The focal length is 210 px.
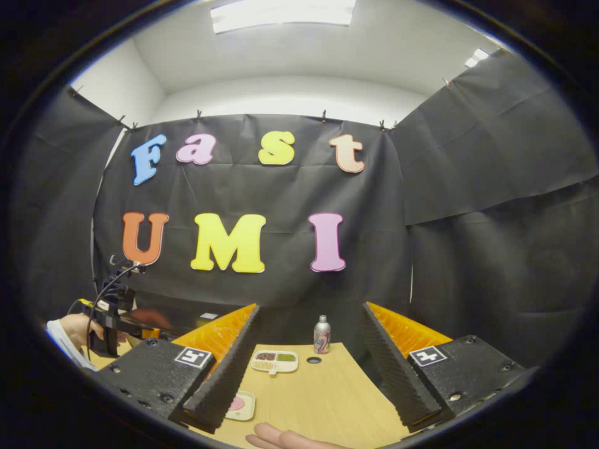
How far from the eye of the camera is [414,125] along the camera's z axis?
844 millimetres

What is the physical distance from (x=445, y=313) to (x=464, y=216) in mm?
474

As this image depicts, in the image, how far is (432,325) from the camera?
67.3 centimetres

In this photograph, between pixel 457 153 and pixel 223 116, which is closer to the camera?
pixel 457 153

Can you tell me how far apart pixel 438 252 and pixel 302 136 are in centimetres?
100.8

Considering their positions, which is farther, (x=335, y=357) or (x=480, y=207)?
(x=335, y=357)

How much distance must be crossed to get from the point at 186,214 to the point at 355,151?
3.323 feet

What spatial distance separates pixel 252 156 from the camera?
102.2 centimetres

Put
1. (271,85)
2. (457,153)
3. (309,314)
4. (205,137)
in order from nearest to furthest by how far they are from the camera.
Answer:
1. (457,153)
2. (309,314)
3. (205,137)
4. (271,85)

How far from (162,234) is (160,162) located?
1.596ft

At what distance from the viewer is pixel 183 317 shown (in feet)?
2.611

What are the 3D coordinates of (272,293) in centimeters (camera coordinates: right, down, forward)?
(-12.6, 36.3, 88.2)

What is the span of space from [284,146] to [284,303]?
929 millimetres

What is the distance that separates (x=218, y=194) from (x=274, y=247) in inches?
16.40

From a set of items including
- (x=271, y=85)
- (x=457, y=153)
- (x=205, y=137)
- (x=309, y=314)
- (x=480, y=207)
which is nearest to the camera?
(x=480, y=207)

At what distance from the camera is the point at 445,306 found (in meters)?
0.628

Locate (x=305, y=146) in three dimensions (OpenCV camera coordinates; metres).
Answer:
(0.030, -0.507, 1.072)

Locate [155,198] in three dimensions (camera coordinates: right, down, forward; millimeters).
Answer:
(-796, -165, 892)

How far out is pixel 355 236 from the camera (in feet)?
3.239

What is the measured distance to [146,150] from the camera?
0.910 metres

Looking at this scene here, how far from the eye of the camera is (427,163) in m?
0.793

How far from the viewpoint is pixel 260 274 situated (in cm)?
90.7

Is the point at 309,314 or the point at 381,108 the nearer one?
the point at 309,314
